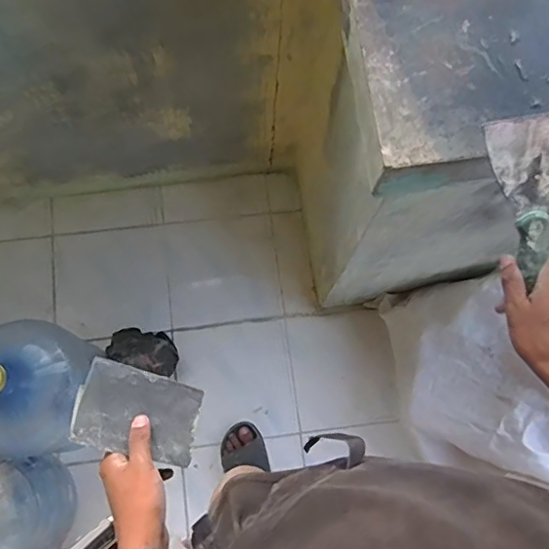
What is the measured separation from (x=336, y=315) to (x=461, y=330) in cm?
34.1

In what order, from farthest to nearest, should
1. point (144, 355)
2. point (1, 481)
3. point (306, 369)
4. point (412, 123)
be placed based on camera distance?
1. point (306, 369)
2. point (144, 355)
3. point (1, 481)
4. point (412, 123)

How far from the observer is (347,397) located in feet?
4.683

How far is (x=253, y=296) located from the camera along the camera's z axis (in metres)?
1.501

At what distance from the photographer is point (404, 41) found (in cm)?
61.3

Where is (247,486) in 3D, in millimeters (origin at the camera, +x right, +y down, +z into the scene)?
(-29, 229, 593)

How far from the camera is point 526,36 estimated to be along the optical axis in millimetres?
615

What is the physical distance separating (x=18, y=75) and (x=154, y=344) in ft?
2.132

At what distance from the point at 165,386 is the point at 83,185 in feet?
3.441

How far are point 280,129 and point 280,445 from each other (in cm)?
80.2

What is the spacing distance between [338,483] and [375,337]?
1034 mm

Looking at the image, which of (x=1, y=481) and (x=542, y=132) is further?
(x=1, y=481)

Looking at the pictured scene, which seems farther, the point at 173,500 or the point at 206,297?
the point at 206,297

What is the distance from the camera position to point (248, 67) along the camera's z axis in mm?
1139

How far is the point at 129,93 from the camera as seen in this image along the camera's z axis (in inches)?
45.77

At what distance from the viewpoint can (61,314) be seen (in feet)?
4.795

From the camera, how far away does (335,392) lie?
1435 mm

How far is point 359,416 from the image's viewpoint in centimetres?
141.0

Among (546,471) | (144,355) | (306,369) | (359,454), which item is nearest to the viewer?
(359,454)

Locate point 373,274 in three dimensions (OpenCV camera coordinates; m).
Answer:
(0.221, -0.001, 1.228)

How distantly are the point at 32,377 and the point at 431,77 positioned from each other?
874 mm

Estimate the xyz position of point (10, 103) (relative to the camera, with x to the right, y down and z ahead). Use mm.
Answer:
(-557, -360, 1159)

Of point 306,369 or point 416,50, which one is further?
point 306,369
